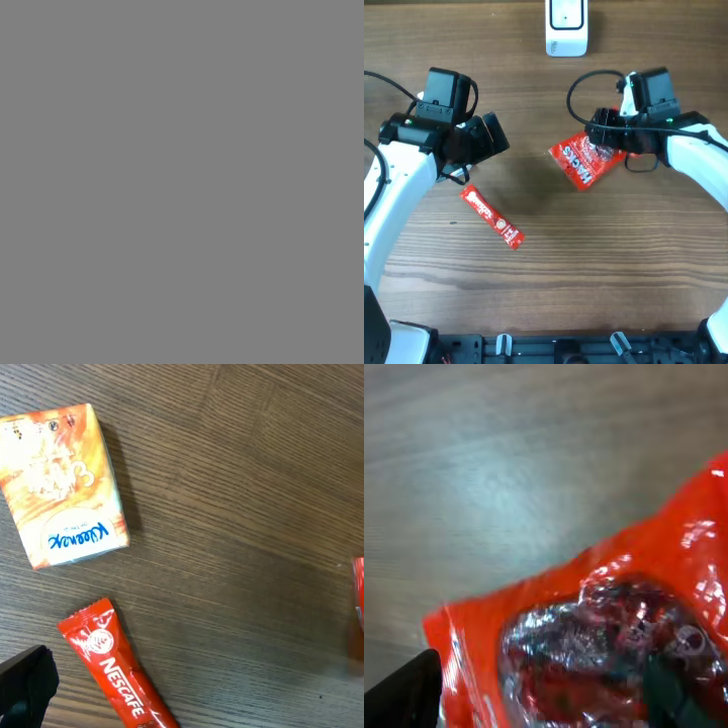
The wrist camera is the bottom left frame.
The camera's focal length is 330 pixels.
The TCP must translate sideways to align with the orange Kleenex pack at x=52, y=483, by 8cm to the left.
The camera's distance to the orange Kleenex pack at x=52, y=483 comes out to 16cm.
